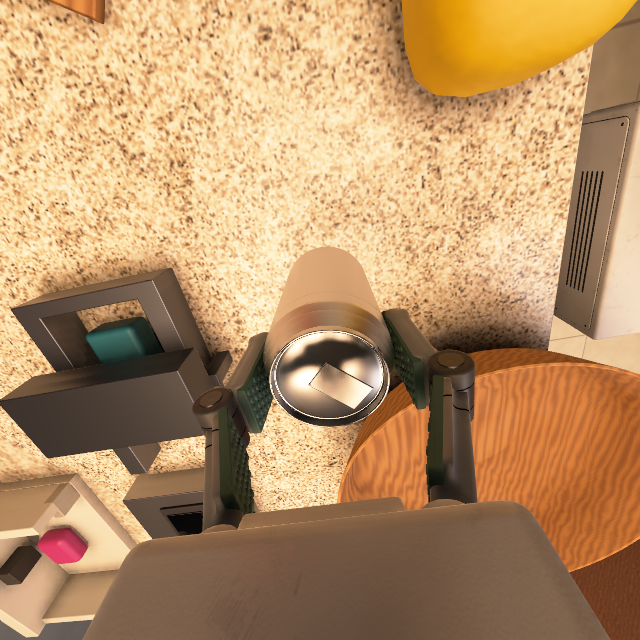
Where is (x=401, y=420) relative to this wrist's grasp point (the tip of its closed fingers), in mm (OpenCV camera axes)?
(124, 144, 317)

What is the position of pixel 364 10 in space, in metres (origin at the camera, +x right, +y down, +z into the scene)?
(0.041, -0.287, 0.277)

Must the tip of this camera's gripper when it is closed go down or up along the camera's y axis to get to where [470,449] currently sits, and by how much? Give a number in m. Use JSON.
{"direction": "down", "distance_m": 0.021}

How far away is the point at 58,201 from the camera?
1.164ft

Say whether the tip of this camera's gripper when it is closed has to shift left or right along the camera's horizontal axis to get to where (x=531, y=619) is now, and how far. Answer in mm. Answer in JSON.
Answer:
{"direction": "right", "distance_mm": 22}

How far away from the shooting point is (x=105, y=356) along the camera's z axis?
404 mm

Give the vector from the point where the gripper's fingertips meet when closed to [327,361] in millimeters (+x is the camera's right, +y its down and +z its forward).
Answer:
(-2, 1, -36)

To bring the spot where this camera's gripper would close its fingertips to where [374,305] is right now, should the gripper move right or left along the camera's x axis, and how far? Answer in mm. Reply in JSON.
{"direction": "right", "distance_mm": 21}

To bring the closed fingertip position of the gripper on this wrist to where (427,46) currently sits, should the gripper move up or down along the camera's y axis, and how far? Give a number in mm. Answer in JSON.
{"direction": "up", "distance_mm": 213}

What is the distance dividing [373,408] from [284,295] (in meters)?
0.07

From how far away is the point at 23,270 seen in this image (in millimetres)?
393

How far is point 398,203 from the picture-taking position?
1.150ft

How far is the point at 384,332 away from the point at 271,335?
48 mm

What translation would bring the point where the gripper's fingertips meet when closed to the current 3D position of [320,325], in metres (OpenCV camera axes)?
(-0.005, -0.013, -0.042)

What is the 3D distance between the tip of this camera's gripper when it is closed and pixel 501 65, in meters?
0.23

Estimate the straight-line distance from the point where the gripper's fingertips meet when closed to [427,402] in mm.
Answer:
55

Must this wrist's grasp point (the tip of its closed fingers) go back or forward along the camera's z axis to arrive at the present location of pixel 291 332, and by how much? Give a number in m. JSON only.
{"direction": "back", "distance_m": 0.039}

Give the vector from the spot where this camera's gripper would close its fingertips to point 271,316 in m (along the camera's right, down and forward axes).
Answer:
(-0.073, -0.020, 0.261)

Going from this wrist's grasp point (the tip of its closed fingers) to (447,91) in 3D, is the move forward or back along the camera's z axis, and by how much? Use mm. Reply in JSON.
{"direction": "forward", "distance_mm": 93}

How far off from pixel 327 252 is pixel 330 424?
0.367ft
